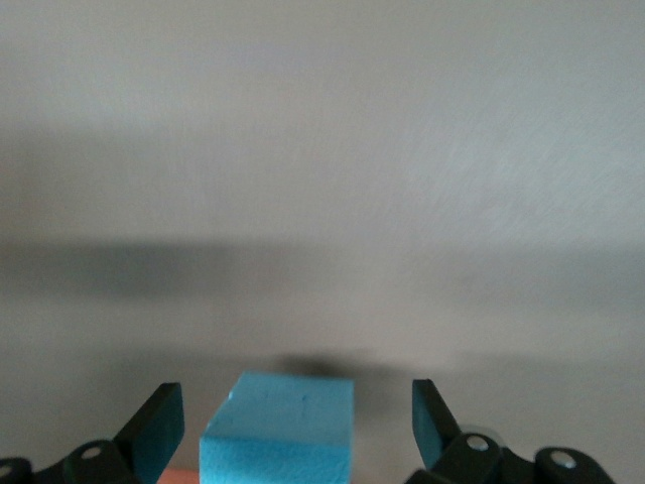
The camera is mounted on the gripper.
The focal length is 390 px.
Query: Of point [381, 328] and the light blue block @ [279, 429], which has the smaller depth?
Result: The light blue block @ [279, 429]
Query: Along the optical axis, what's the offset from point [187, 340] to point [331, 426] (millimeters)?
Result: -57 mm
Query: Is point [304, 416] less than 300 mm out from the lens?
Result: Yes
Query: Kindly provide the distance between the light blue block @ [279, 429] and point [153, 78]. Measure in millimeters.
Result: 184 mm
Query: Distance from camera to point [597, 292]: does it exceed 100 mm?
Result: Yes
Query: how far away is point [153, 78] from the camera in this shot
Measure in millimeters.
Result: 205 mm
